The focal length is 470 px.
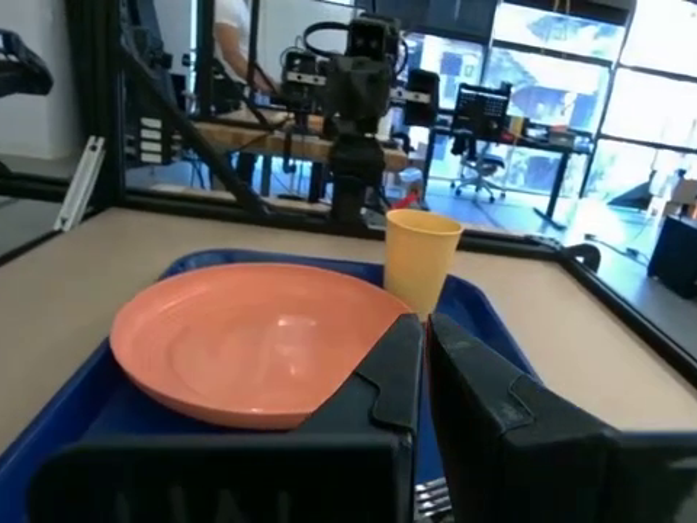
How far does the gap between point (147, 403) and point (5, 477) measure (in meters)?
0.103

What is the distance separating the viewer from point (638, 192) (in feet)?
15.888

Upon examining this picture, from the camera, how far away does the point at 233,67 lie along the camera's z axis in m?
2.452

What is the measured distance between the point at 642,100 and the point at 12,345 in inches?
225.79

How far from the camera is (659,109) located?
15.424ft

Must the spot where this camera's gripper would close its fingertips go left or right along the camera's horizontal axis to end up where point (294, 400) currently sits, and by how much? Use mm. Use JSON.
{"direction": "left", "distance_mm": 62}

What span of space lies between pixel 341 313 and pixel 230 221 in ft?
1.222

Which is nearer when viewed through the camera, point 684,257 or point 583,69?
point 684,257

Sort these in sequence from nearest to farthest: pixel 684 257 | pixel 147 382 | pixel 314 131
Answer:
pixel 147 382 < pixel 314 131 < pixel 684 257

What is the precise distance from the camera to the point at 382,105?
561 millimetres

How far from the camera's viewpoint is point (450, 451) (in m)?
0.081

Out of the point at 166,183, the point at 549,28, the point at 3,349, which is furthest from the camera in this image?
the point at 549,28

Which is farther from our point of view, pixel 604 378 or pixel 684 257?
pixel 684 257

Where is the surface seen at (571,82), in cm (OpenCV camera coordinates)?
(236.0, -190.0, 476.7)

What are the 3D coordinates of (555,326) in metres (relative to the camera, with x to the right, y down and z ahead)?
(0.258, 0.081, 0.565)

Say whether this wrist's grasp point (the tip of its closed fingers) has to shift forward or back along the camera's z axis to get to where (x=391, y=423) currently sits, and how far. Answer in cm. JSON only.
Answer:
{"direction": "back", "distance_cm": 4.8}

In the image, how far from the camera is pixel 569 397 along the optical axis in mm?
426

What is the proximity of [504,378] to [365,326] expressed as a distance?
40.0cm

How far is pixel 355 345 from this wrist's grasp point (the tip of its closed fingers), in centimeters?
34.5

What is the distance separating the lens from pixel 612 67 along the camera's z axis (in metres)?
4.646

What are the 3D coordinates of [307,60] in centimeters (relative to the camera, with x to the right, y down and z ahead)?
(-4.9, -24.5, 57.9)

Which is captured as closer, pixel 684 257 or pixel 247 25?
pixel 247 25

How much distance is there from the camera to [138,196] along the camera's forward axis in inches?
31.78

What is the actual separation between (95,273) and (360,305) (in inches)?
12.14

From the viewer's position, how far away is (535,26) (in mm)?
4641

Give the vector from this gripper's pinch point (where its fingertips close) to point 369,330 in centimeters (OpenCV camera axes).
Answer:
(0.1, 4.9, 35.5)

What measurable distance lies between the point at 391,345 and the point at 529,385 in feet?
0.087
